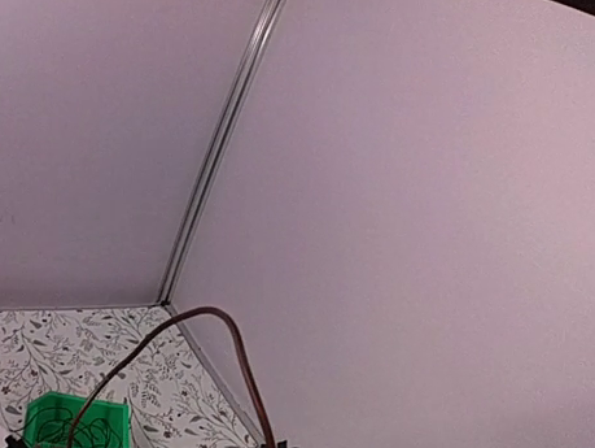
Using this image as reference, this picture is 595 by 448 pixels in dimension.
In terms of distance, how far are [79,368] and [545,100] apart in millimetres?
946

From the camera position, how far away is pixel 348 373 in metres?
0.729

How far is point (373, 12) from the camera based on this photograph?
736 millimetres

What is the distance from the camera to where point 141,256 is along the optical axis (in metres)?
1.069

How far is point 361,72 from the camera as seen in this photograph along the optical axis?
2.480 feet

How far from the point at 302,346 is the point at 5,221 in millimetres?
674

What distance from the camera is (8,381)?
670mm

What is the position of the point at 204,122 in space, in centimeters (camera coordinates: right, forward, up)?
(-21.4, 98.9, 23.5)

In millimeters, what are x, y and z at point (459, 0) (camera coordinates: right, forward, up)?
(262, 614, 354)

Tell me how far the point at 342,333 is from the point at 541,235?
0.373m

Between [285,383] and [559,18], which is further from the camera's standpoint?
[285,383]

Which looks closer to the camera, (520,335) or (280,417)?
(520,335)

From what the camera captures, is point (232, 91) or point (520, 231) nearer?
point (520, 231)

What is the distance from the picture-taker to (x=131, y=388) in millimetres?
816

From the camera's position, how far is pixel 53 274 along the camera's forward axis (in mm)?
933

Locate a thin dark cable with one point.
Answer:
(202,311)

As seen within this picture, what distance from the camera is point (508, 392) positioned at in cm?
53.0

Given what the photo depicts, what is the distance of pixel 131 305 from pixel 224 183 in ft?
1.371
